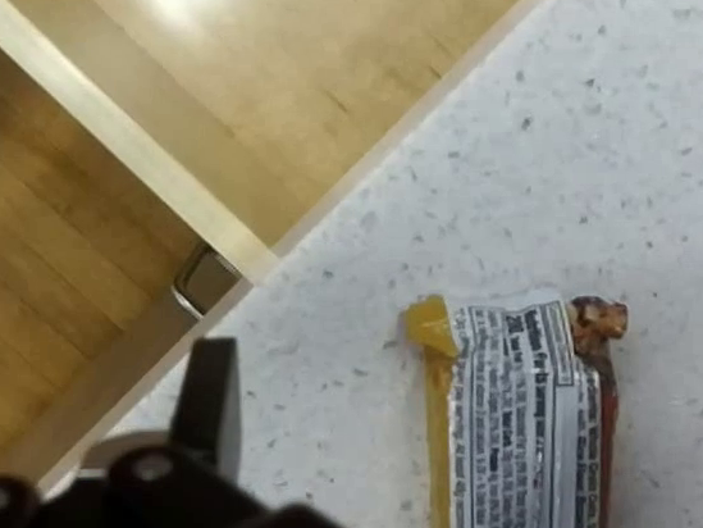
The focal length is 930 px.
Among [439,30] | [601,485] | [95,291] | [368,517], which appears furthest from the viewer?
[95,291]

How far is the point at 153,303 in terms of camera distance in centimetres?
105.1

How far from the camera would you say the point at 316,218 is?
233mm

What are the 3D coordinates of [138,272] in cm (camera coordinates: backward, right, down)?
(-111.9, -25.7, 1.0)

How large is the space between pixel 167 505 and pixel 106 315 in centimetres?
106.8

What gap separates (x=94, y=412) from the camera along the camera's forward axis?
2.026 feet

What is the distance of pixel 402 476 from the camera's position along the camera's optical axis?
0.793ft

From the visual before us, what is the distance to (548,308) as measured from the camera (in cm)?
21.9

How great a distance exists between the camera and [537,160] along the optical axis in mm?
219

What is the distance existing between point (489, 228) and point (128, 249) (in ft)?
3.07

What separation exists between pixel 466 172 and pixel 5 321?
3.378 ft

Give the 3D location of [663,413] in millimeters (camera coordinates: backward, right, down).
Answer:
(-236, 77, 37)

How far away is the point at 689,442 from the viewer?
0.24 m

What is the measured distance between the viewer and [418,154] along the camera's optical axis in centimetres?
21.9

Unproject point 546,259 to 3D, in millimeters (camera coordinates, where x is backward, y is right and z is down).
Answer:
(-226, 46, -1)

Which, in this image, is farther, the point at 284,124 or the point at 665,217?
the point at 284,124

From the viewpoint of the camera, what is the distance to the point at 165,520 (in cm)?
10.2

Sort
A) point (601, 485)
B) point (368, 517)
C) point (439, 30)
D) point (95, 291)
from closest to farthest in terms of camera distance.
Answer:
point (601, 485) < point (368, 517) < point (439, 30) < point (95, 291)

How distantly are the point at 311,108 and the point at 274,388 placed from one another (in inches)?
6.44

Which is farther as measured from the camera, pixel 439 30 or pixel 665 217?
pixel 439 30

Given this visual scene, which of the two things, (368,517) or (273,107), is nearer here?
(368,517)

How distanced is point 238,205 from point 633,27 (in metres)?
0.14

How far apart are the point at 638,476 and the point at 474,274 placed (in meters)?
0.07
